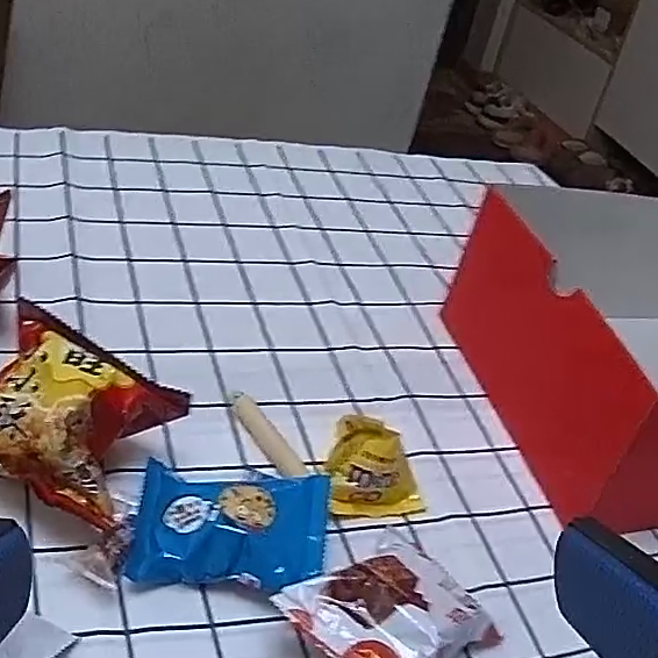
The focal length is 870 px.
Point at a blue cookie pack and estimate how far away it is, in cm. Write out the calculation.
Pixel: (229, 523)
Endpoints: (126, 523), (327, 533)
Apparent size = √((327 - 126)² + (533 - 523)²) = 201 px
Physical size ≈ 9.2 cm
Depth = focal length × physical size / apparent size = 870 × 9.2 / 201 = 39.8 cm
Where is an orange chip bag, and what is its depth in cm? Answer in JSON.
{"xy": [55, 419], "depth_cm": 37.0}
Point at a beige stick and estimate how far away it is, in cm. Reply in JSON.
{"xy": [266, 436], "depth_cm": 46.3}
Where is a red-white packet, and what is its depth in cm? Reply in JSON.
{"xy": [383, 622], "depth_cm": 34.1}
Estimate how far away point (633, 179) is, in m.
2.65
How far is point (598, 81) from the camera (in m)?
2.74
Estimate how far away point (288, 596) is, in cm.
34.9
